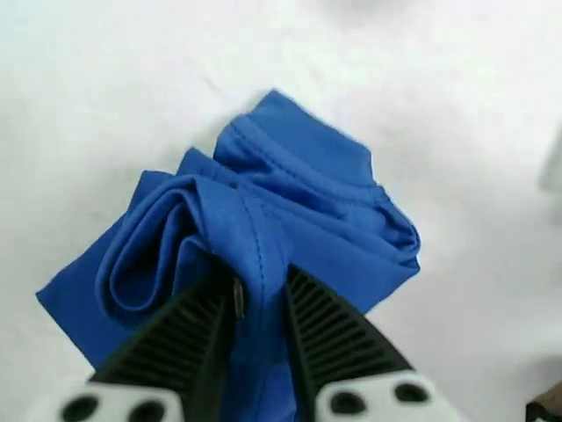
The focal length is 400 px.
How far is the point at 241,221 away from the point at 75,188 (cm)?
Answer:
11.3 cm
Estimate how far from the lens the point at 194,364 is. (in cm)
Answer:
8.6 cm
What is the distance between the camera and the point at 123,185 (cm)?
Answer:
19.1 cm
